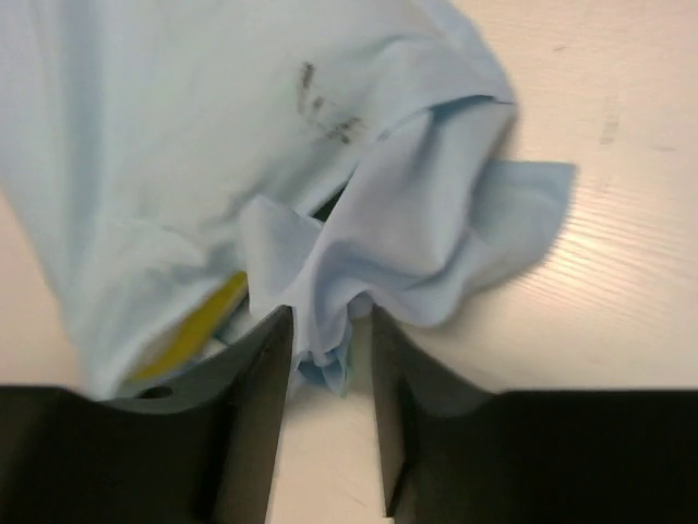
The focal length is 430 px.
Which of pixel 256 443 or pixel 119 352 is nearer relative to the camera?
pixel 256 443

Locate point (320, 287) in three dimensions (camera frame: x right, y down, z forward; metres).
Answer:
(-0.016, 0.009, 0.237)

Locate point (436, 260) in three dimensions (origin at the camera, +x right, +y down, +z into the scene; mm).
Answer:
(52, -6, 256)

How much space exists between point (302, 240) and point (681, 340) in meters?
0.231

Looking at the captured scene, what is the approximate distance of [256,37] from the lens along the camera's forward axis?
0.295 meters

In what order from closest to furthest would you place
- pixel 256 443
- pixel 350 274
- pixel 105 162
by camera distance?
pixel 256 443 < pixel 350 274 < pixel 105 162

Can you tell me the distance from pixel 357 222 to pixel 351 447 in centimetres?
18.9

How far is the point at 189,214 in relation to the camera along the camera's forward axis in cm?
30.2

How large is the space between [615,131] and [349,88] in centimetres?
17.3

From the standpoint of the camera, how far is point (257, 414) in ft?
0.300

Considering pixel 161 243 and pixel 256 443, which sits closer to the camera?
pixel 256 443

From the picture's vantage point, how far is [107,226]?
33.4 centimetres

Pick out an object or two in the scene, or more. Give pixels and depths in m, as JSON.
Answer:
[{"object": "pillow", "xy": [202, 329], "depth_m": 0.312}]

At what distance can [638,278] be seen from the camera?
10.45 inches

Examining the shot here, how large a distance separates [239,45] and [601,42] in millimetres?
244

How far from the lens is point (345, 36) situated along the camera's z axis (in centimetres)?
25.6

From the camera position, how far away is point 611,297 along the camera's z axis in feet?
0.889

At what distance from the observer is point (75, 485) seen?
37 millimetres
